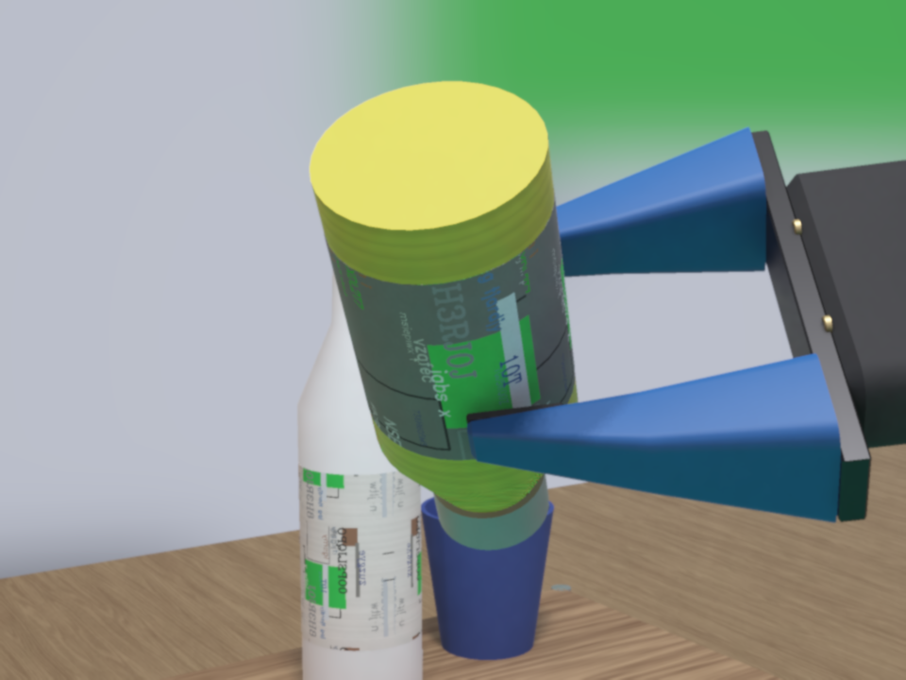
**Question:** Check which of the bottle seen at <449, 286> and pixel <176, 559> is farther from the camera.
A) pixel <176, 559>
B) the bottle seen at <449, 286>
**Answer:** A

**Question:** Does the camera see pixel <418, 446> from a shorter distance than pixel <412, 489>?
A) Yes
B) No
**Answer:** A

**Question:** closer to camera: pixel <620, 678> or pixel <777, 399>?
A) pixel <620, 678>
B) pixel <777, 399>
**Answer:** B

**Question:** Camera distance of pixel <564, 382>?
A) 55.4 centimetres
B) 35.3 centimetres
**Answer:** B

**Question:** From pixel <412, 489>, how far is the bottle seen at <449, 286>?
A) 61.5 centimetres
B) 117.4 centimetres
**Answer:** A

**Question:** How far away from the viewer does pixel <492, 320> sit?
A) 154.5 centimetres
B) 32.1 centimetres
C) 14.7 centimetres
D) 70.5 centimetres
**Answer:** B

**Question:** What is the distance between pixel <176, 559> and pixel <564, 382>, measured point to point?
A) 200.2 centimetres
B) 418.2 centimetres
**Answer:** B

